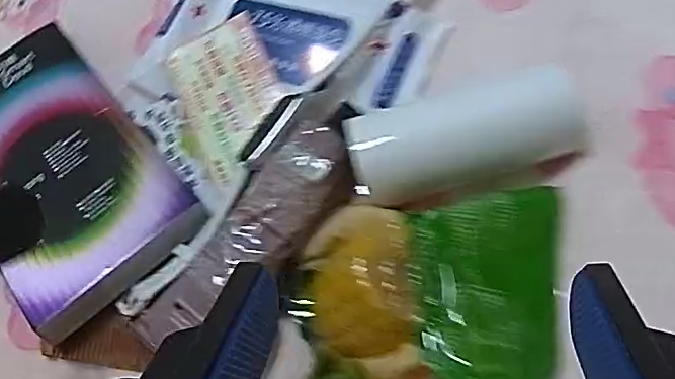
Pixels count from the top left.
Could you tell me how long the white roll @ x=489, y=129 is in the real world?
9.9 cm
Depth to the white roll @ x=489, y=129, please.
25.6 cm
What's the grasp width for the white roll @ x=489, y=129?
3.9 cm
